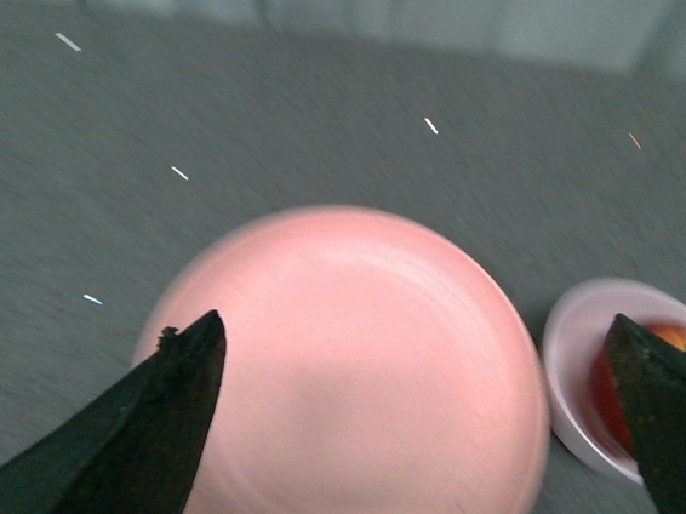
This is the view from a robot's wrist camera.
How big is the gap between the gripper tips and the bowl @ (x=581, y=317)?
a: 250 mm
b: 52 mm
c: 547 mm
d: 114 mm
-> a
Is the fingertip distance to the plate @ (x=382, y=398) shorter than 300 mm?
a: Yes
b: No
-> a
